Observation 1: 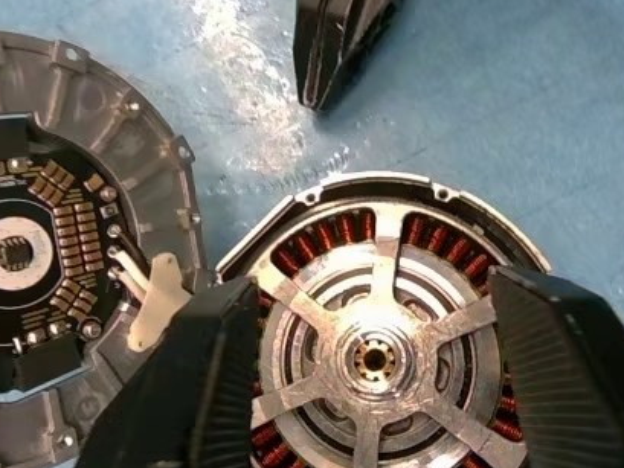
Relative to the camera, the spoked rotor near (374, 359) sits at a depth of 6 inches.
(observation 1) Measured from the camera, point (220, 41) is 8 inches away.
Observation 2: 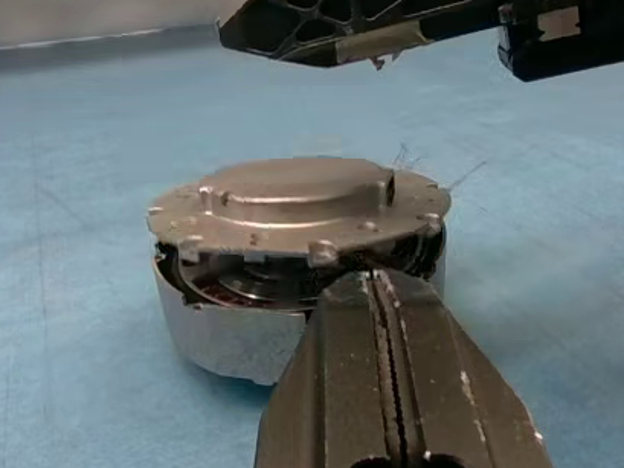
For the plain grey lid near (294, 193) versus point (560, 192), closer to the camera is the plain grey lid near (294, 193).
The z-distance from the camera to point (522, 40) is 5 inches.
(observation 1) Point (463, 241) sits 6 inches from the camera.
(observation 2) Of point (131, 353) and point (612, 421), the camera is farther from point (131, 353).
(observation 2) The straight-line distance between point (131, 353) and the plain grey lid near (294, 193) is 5 inches.
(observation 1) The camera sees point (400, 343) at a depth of 5 inches.
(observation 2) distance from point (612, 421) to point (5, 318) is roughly 10 inches
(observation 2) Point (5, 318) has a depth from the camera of 11 inches.
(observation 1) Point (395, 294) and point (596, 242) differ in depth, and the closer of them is point (395, 294).
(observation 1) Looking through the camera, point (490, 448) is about 5 inches away.
